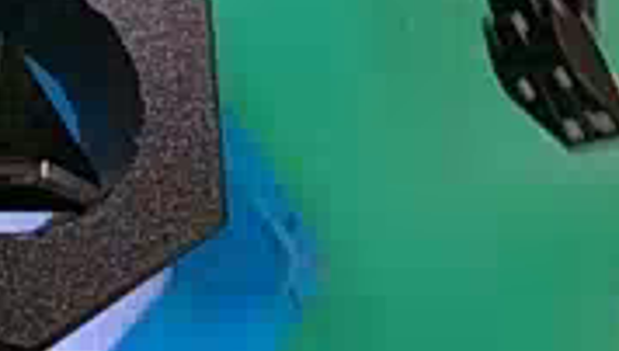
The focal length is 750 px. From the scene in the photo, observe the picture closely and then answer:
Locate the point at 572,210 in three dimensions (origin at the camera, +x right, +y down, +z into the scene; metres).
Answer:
(0.282, 0.036, 0.781)

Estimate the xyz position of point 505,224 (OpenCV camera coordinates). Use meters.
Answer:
(0.183, 0.045, 0.683)

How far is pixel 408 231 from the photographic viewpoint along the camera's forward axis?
58.2cm

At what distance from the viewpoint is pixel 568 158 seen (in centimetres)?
78.5

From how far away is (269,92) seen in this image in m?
0.504

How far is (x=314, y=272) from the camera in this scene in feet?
1.229

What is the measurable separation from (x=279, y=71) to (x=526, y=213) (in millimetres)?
321

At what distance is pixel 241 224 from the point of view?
0.370 meters

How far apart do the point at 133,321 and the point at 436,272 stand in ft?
0.927

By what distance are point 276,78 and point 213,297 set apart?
178mm

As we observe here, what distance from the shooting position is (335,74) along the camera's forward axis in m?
0.549

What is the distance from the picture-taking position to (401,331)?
0.562 m

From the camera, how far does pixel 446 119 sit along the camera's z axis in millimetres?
638

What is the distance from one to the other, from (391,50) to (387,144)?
7.5 cm

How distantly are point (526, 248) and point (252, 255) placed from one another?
1.336 ft

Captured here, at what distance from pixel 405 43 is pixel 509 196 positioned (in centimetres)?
18.4

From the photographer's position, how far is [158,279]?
40.9cm

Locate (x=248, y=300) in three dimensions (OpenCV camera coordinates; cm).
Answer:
(-2.9, 6.2, 37.3)
